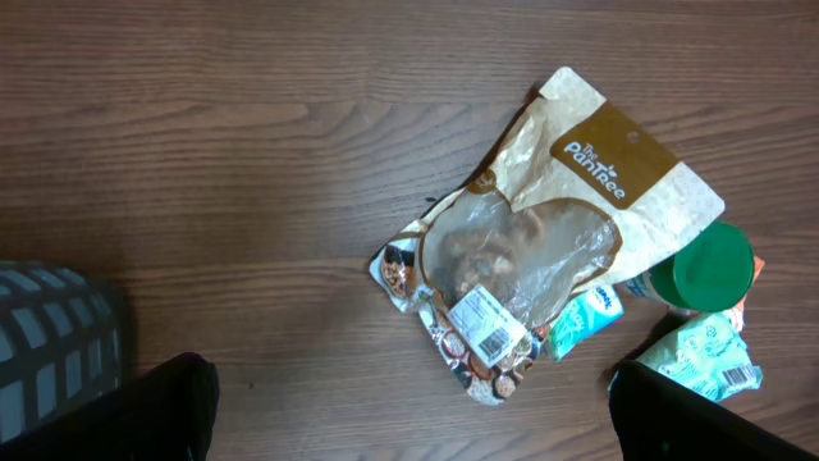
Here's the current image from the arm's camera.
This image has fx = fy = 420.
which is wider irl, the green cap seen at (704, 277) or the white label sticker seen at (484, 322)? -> the green cap
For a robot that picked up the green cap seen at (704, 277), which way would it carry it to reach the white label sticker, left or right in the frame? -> left
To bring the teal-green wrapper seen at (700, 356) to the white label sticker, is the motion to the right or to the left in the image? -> left
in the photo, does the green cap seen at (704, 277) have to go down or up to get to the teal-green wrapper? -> down
